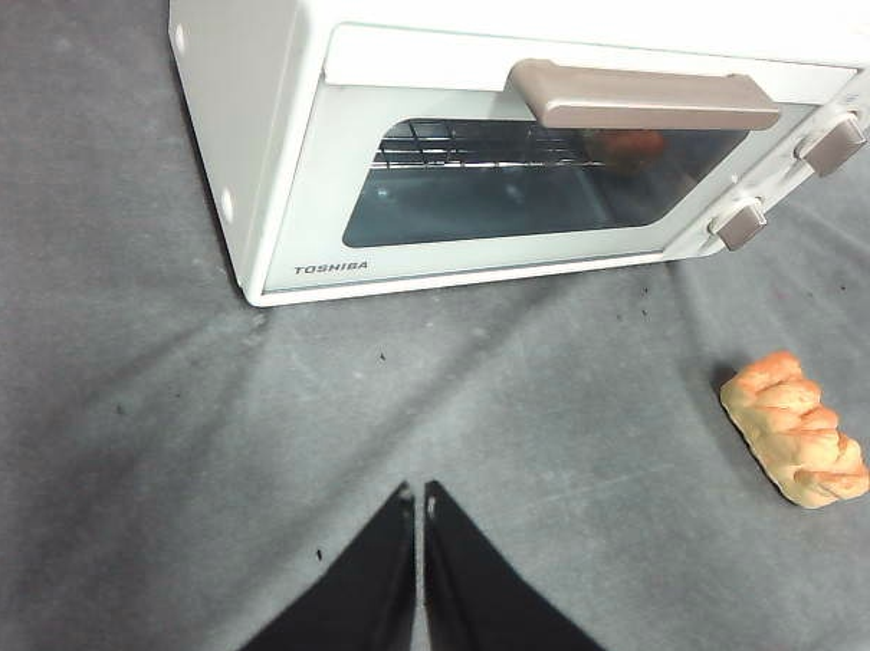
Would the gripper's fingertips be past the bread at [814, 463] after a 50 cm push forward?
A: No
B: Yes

B

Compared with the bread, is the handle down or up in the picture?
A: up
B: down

A

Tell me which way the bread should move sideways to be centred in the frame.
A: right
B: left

B

